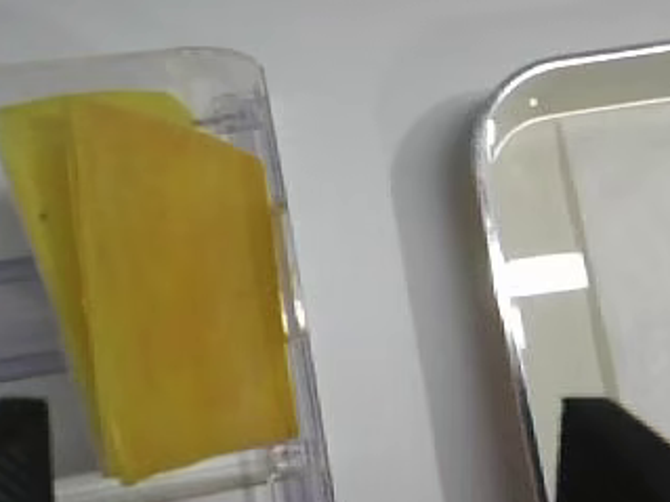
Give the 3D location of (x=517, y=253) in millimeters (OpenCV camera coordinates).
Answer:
(55, 1, 309)

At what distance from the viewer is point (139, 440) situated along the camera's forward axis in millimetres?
217

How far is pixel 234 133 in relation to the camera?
31.0 cm

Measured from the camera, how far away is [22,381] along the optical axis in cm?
29.6

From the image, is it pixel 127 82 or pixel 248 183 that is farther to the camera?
pixel 127 82

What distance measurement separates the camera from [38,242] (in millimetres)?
221

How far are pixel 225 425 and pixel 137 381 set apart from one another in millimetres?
34

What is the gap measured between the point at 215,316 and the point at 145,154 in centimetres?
4.4

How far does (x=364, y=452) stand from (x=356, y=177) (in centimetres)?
8.2

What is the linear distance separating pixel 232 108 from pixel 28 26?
0.068 metres

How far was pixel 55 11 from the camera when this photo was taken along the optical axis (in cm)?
31.4

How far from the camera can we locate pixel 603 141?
31.6 cm

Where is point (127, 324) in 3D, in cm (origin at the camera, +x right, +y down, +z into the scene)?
(-4.5, 1.6, 22.3)

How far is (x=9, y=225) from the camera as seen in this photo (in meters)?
0.302

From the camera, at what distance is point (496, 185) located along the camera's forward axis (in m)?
0.311

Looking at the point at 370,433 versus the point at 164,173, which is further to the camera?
the point at 370,433

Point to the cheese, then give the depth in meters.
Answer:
(177, 295), 0.242 meters

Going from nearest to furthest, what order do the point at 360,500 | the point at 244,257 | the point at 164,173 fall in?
the point at 164,173
the point at 244,257
the point at 360,500
